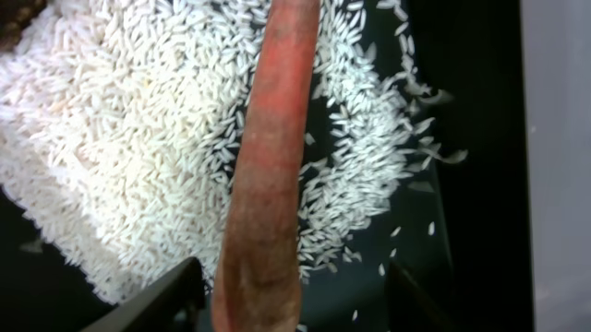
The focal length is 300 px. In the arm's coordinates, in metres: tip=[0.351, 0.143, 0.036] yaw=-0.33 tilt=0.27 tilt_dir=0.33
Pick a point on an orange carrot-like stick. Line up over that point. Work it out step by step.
Orange carrot-like stick: at (268, 184)
Where the gripper would land: (285, 248)
Offset right in the picture: about -0.006 m
Offset up in the picture: about 0.023 m
Picture right, in the arm's axes = (cos(yaw), sin(yaw)) = (cos(-0.33), sin(-0.33)) = (0.946, -0.324)
Picture up, in the arm's axes = (-sin(yaw), cos(yaw)) = (0.324, 0.946)
Move = offset right * picture right + offset up * picture up = -0.006 * (0.946, -0.324) + 0.023 * (0.324, 0.946) = (0.002, 0.024) m
Goal = tip + move = (0.351, 0.143) + (0.002, 0.024) = (0.353, 0.167) m
Distance to move = sqrt(0.002^2 + 0.024^2) = 0.024 m
Lined up before moving (within 0.02 m)? 0.024 >= 0.02, so no
